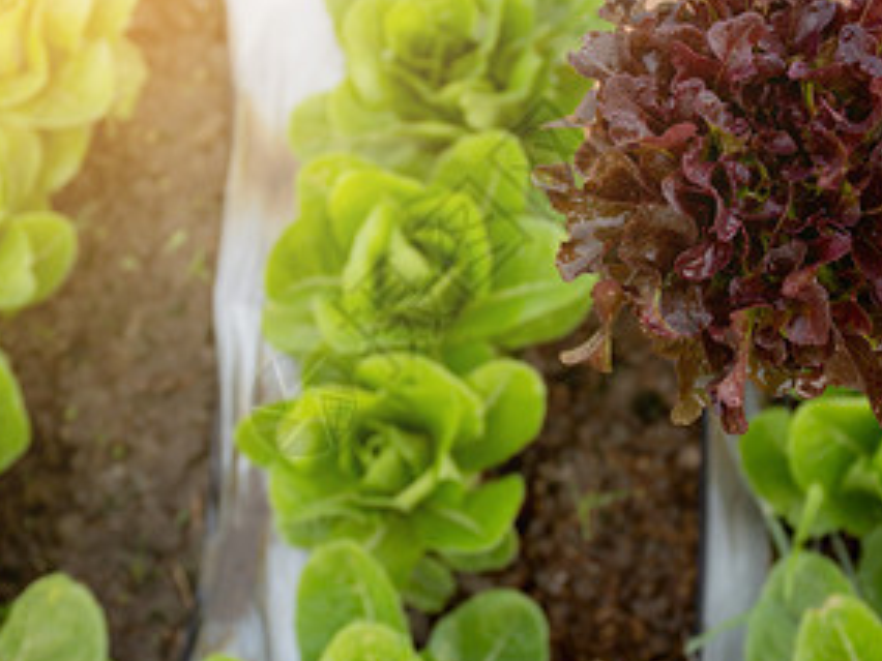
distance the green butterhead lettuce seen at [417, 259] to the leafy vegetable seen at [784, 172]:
0.4 meters
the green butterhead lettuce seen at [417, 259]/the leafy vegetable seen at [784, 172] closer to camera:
the leafy vegetable
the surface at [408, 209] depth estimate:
1.2 meters
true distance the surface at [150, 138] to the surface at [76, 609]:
0.5 meters
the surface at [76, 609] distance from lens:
1.2 meters
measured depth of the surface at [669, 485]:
1.3 meters
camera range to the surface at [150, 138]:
1.5 meters
